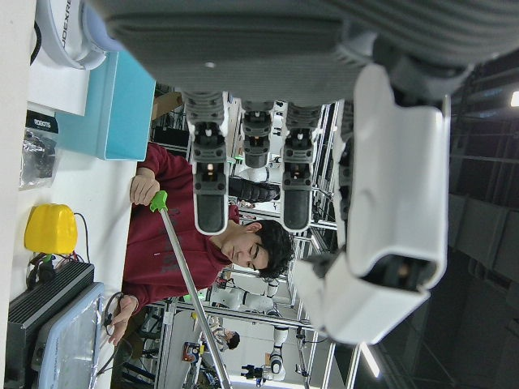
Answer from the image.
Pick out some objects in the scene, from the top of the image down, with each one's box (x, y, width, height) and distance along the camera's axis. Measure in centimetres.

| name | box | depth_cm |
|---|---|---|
| light blue bin | [56, 51, 99, 109] | 84.4 |
| clear plastic bag | [19, 111, 40, 79] | 61.3 |

